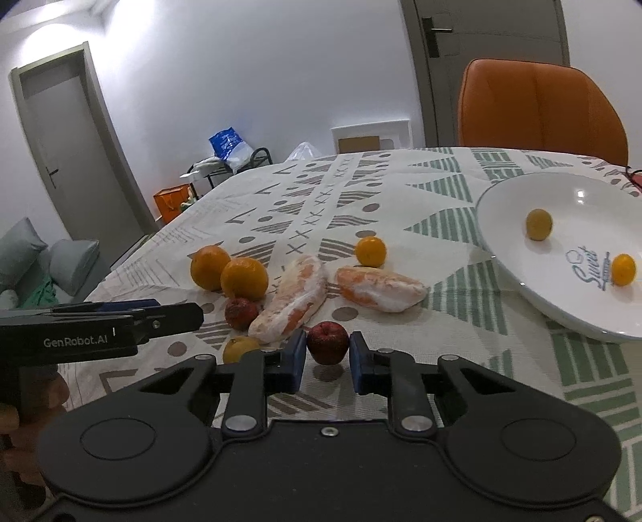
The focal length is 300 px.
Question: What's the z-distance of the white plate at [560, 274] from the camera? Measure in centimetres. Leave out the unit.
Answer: 17.2

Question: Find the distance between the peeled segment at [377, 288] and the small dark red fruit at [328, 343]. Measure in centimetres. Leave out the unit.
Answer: 7.2

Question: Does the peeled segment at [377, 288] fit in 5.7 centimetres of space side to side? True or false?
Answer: True.

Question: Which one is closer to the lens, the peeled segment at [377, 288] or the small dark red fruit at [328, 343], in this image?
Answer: small dark red fruit

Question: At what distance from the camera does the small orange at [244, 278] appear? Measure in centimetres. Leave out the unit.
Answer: 22.0

